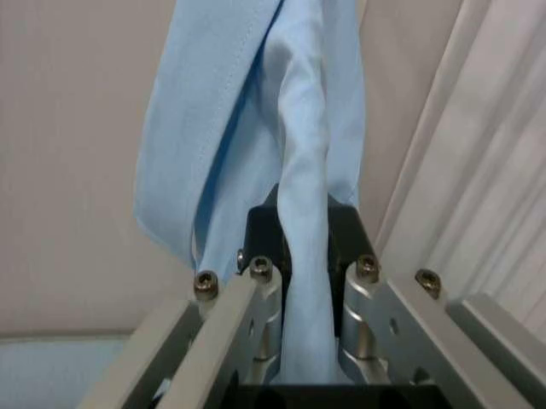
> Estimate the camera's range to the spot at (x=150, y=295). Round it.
60cm
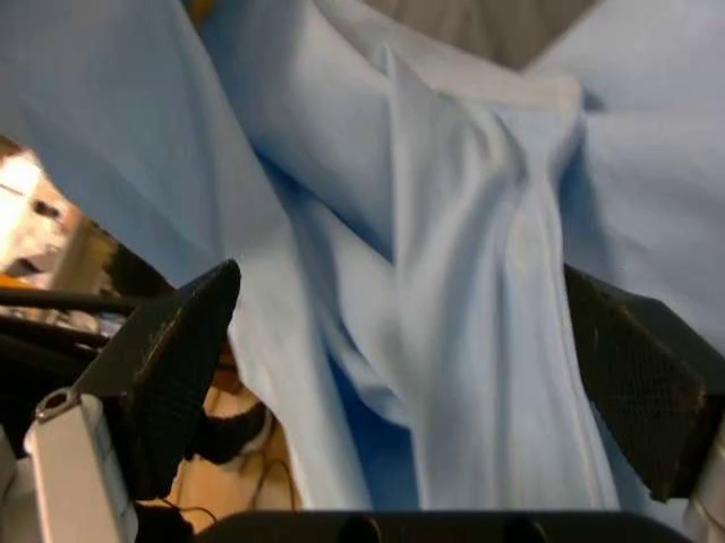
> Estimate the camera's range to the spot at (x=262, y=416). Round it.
129cm
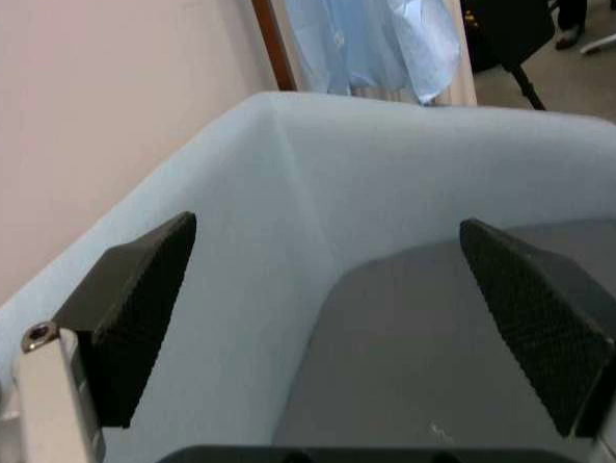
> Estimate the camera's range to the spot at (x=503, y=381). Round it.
49cm
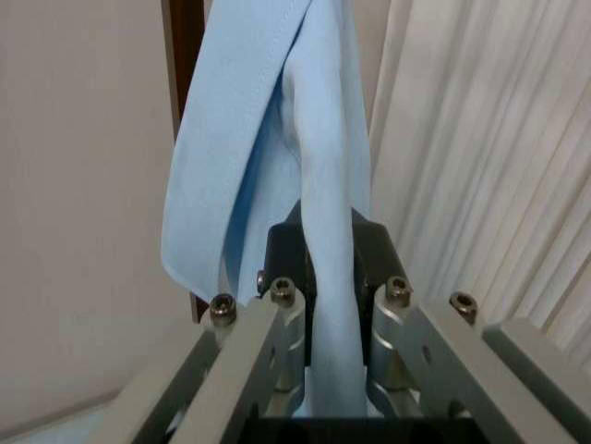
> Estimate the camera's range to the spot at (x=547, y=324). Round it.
48cm
